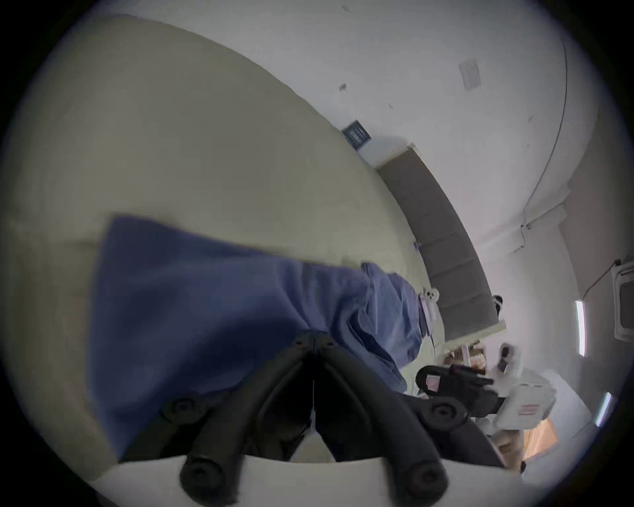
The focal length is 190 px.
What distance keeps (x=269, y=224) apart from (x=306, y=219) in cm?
6.4

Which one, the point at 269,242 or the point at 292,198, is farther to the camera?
the point at 292,198

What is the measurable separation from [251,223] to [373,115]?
1078mm

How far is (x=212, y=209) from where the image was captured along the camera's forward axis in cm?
12.7

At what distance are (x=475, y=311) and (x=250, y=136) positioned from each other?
0.993 meters

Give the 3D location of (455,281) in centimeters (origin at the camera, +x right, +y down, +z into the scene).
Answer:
(63.6, 12.7, 70.9)

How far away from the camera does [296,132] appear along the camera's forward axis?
32.8 centimetres

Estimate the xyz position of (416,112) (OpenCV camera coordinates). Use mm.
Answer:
(591, -853, 804)

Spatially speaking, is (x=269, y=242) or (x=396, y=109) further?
(x=396, y=109)

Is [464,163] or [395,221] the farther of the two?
[464,163]

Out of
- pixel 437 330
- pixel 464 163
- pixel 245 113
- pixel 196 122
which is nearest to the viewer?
pixel 196 122

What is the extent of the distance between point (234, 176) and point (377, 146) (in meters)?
1.180

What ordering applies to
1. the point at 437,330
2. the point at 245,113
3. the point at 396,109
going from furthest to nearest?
the point at 396,109, the point at 437,330, the point at 245,113

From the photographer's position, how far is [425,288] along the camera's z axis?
69.3 cm

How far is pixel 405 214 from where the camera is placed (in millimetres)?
919

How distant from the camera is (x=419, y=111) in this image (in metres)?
0.802

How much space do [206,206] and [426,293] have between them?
0.793 m

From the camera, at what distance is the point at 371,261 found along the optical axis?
0.335 metres

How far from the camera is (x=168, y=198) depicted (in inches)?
3.91

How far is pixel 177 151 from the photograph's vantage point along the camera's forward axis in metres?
0.111

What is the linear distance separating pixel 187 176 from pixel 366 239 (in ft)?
1.058

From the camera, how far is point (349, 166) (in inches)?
21.57

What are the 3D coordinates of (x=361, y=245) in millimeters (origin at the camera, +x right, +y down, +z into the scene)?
(79, -16, 330)
